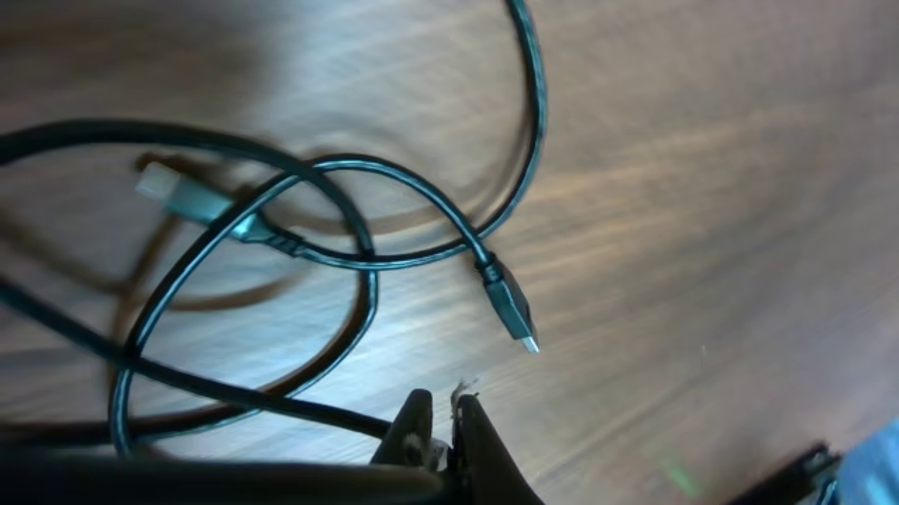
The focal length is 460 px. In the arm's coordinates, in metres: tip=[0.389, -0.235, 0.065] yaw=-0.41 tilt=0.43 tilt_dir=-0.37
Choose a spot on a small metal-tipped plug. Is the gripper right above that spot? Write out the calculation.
Small metal-tipped plug: at (516, 309)
Spot straight below the gripper: (362, 275)
Gap right in the picture ≈ 0.058 m
Gap up in the picture ≈ -0.025 m
Picture right, in the arm's axes = (cos(yaw), sin(yaw)) = (cos(-0.41), sin(-0.41)) = (0.917, -0.399)
Picture up, in the arm's axes = (-sin(yaw), cos(yaw)) = (0.399, 0.917)
Move = gap right * picture right + gap up * picture up = 0.058 * (0.917, -0.399) + (-0.025) * (0.399, 0.917) = (0.043, -0.046) m
Target = tip + move = (0.389, -0.235) + (0.043, -0.046) = (0.432, -0.281) m
Length of the move = sqrt(0.043^2 + (-0.046)^2) = 0.063 m
Lined up (within 0.02 m)? 0.063 >= 0.02, so no
